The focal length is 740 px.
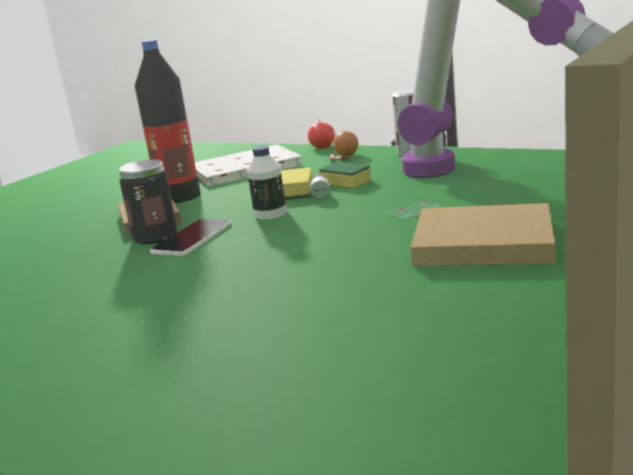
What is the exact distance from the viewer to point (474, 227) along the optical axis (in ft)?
3.48

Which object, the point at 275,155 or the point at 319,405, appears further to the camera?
the point at 275,155

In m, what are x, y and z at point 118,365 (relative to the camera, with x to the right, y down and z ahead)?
(-0.231, 0.149, 0.863)

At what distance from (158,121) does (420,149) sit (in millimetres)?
502

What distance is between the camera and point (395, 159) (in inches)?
61.79

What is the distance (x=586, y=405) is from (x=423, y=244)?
692 mm

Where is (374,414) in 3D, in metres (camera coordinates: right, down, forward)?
(0.055, 0.168, 0.710)

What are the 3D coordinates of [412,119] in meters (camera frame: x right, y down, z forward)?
(0.180, -0.221, 1.391)

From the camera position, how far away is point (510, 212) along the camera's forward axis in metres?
1.10

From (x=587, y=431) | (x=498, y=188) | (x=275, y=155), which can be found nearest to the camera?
(x=587, y=431)

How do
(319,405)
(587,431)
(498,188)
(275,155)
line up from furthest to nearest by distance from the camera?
(275,155) → (498,188) → (319,405) → (587,431)

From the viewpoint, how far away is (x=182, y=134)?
1.43 meters

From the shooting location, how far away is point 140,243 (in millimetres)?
1258

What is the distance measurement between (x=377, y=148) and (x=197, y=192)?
43.5cm

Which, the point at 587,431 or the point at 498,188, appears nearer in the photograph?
the point at 587,431

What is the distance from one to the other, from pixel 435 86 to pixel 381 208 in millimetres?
264

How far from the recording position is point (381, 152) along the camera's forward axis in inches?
64.50

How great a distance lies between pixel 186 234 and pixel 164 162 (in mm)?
241

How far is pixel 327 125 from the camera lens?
67.62 inches

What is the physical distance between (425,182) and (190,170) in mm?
459

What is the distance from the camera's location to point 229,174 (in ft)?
5.13

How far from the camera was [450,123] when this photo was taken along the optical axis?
143.7cm
